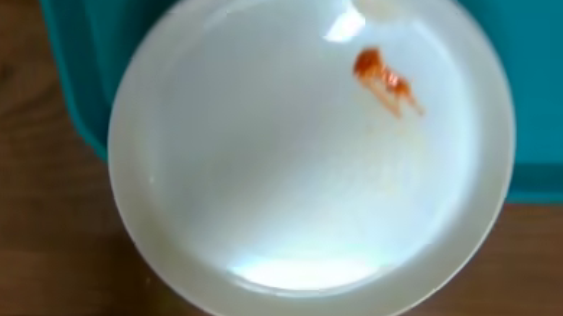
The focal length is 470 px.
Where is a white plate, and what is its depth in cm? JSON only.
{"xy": [309, 204], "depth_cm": 25.8}
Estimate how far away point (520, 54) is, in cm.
21.8
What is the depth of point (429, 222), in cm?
25.3
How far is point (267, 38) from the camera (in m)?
0.209
